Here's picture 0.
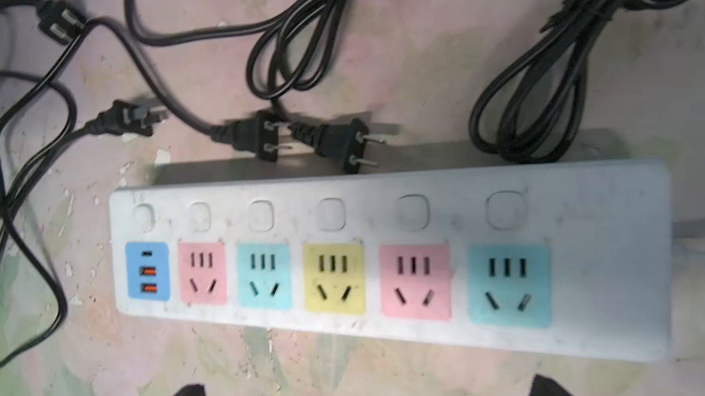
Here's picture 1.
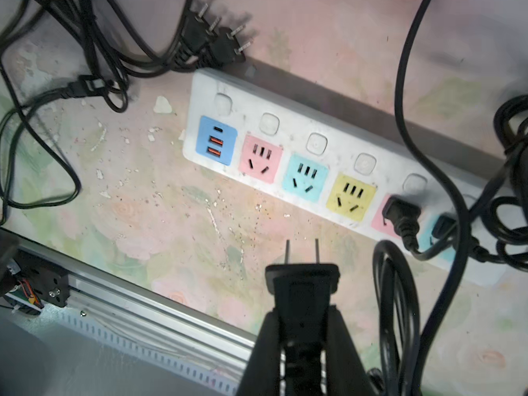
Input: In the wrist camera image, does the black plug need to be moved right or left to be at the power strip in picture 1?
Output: left
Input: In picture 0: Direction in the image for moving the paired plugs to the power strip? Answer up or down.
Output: down
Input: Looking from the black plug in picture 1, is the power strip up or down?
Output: up
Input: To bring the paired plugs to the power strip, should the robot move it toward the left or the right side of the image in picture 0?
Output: right
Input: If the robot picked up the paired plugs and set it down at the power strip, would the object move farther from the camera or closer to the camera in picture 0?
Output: closer
